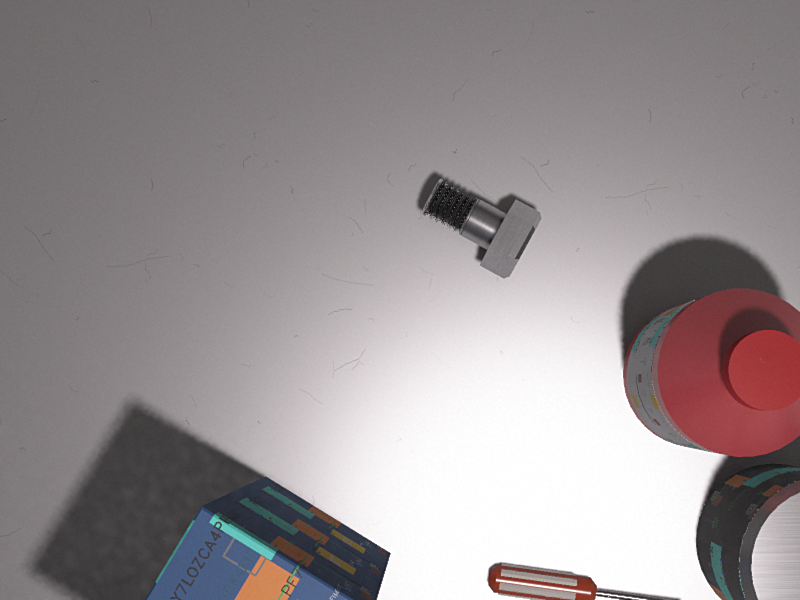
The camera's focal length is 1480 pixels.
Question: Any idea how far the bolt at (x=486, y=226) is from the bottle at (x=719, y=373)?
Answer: 0.161 meters.

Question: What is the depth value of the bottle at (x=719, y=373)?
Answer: 0.569 meters.

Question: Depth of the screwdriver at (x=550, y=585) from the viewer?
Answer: 0.692 meters.

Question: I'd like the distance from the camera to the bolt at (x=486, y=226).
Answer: 0.692 meters.

